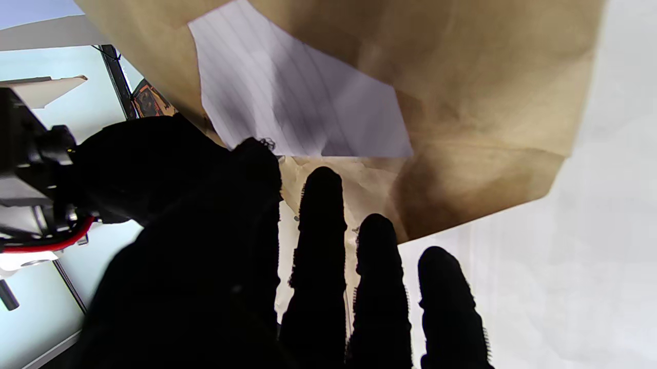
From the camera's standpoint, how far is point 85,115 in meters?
2.94

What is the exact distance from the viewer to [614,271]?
365 millimetres

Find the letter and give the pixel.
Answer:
[287, 97]

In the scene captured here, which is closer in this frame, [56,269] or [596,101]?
[596,101]

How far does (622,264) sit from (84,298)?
3.71m

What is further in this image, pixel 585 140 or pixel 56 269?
pixel 56 269

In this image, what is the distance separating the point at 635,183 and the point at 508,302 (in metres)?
0.25

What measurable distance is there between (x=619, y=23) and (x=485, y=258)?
352mm

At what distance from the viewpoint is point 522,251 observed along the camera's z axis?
1.424 feet

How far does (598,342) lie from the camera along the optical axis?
1.307ft

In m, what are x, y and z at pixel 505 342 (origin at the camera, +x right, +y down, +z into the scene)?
(0.334, 0.271, 0.494)

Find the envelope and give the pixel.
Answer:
[461,77]

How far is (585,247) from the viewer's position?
379 millimetres

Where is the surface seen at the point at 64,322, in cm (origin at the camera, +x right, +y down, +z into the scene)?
(-240.1, 126.2, 261.2)

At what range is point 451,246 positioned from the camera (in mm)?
516

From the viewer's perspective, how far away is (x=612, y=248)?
0.36 metres

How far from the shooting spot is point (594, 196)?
14.08 inches

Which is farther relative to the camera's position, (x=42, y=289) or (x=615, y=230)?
(x=42, y=289)

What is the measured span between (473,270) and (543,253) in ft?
0.37
